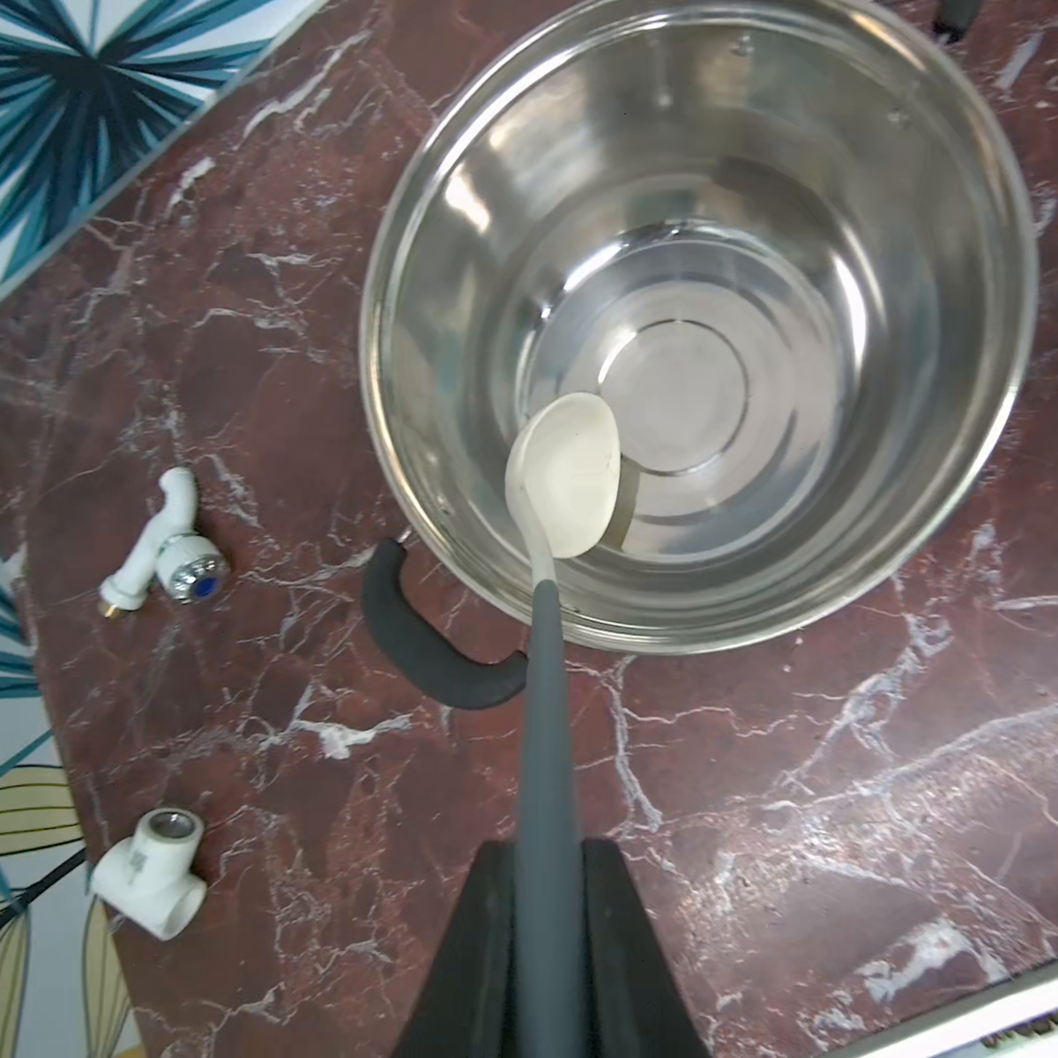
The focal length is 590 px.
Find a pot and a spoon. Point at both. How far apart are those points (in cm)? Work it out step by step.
Pot: at (919, 412), depth ≈ 24.9 cm
Spoon: at (566, 473), depth ≈ 29.7 cm
Offset in the image plane ≈ 14.7 cm
Depth offset = 29.7 - 24.9 = 4.8 cm
Total distance = √(offset in the image plane² + depth offset²) = √(14.7² + 4.8²) = 15.5 cm
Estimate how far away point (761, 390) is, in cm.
33.5
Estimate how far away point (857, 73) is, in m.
0.237
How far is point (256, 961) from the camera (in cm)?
38.6
